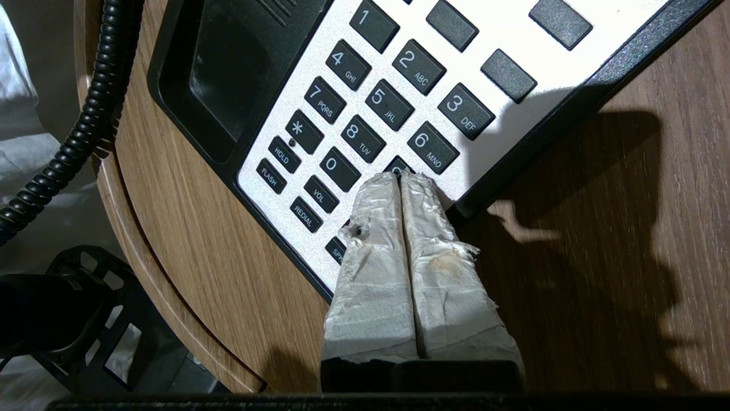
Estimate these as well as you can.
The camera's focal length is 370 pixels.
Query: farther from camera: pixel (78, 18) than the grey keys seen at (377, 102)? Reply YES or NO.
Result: YES.
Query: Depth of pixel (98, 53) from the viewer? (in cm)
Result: 21.0 centimeters.
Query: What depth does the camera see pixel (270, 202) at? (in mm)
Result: 158 millimeters.
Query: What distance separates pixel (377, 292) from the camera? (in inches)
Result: 3.3 inches.
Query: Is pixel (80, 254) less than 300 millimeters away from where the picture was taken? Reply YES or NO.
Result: NO.
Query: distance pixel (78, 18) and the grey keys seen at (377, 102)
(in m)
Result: 0.225 meters.
